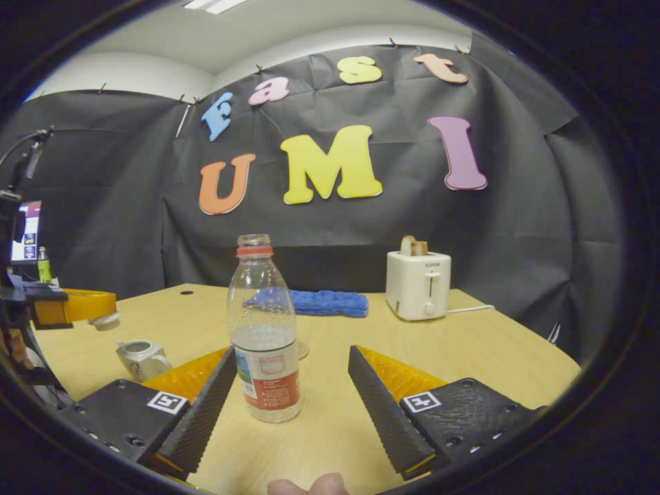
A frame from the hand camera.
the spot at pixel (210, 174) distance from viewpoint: 94.0 centimeters
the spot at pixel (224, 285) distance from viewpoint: 90.0 centimeters
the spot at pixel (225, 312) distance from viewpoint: 54.8 centimeters
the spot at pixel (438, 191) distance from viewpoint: 62.4 centimeters
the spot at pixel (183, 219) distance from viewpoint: 95.4 centimeters
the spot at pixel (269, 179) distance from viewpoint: 83.8 centimeters
